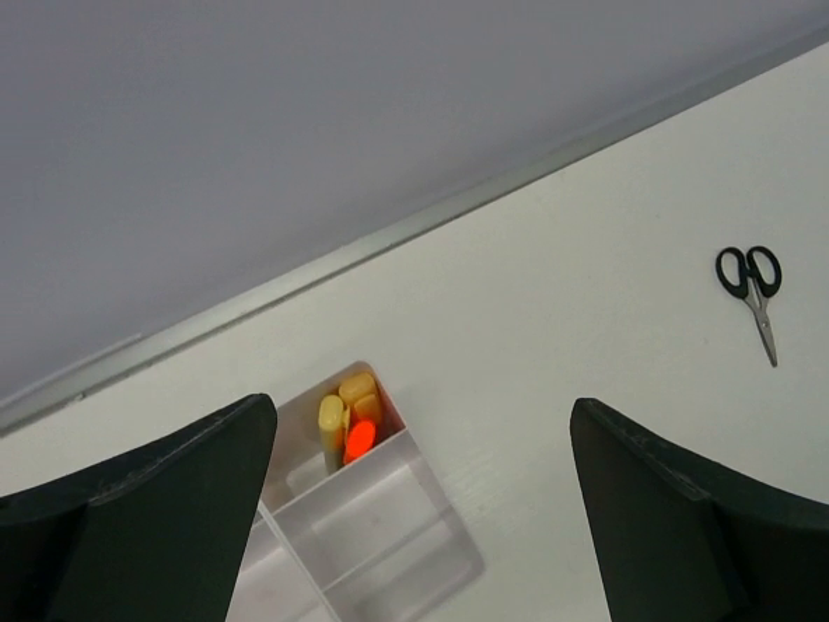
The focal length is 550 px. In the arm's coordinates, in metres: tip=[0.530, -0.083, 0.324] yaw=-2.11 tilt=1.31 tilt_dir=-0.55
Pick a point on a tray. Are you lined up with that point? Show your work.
Tray: at (422, 540)
Going straight down, the gripper lands at: (425, 527)
Error right in the picture ≈ -0.002 m
Error up in the picture ≈ -0.008 m
Picture right, in the arm's axes = (cos(yaw), sin(yaw)) = (cos(-2.11), sin(-2.11)) = (-0.513, -0.858)
Picture up, in the arm's axes = (-sin(yaw), cos(yaw)) = (0.858, -0.513)
Move = error right × picture right + error up × picture up = -0.002 × (-0.513, -0.858) + (-0.008) × (0.858, -0.513) = (-0.006, 0.006) m
Target = tip + move = (0.530, -0.083) + (-0.006, 0.006) = (0.524, -0.077) m
Distance to move = √((-0.006)² + 0.006²) = 0.008 m
Lined up (within 0.02 m)? 0.008 < 0.02, so yes
